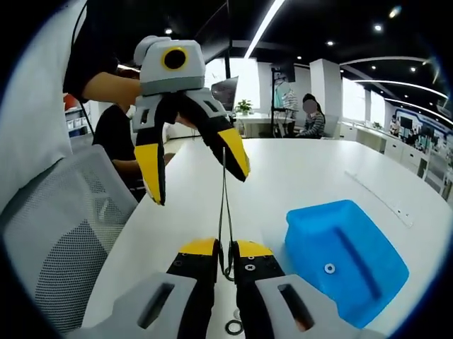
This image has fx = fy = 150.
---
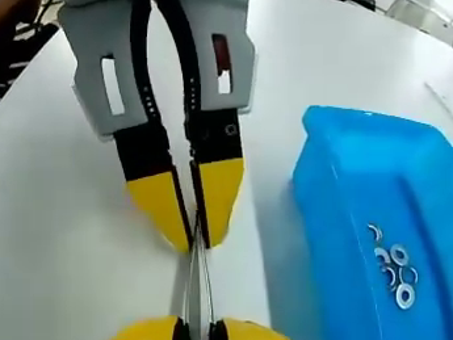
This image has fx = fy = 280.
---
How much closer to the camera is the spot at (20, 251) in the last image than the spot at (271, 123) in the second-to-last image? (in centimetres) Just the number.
175.4
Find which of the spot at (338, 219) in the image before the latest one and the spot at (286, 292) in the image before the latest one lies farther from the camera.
spot at (338, 219) in the image before the latest one
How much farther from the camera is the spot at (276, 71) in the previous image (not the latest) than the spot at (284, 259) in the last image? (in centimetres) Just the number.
143.8
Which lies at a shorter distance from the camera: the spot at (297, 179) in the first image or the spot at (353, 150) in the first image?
spot at (297, 179) in the first image
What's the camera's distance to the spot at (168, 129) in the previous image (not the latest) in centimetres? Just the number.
437.8
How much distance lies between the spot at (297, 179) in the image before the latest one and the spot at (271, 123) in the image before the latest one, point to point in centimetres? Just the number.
172.6
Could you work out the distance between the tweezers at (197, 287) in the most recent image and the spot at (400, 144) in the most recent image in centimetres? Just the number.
16.5
